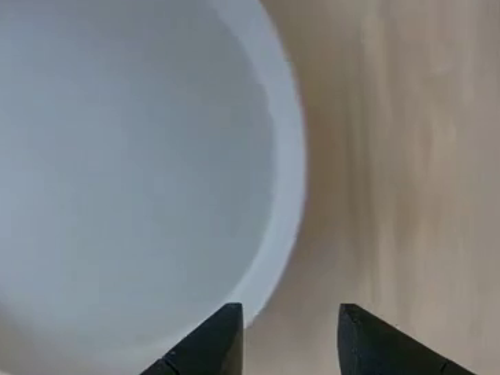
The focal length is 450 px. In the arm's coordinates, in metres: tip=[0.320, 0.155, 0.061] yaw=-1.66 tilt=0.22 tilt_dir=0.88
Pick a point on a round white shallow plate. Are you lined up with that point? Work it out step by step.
Round white shallow plate: at (62, 133)
Going straight down, the gripper lands at: (314, 255)
Error right in the picture ≈ -0.102 m
Error up in the picture ≈ 0.048 m
Picture right, in the arm's axes = (cos(yaw), sin(yaw)) = (cos(-1.66), sin(-1.66)) = (-0.089, -0.996)
Picture up, in the arm's axes = (-sin(yaw), cos(yaw)) = (0.996, -0.089)
Move = error right × picture right + error up × picture up = -0.102 × (-0.089, -0.996) + 0.048 × (0.996, -0.089) = (0.057, 0.097) m
Target = tip + move = (0.320, 0.155) + (0.057, 0.097) = (0.377, 0.252) m
Distance to move = √(0.057² + 0.097²) = 0.113 m
Lined up (within 0.02 m)? 0.113 ≥ 0.02, so no
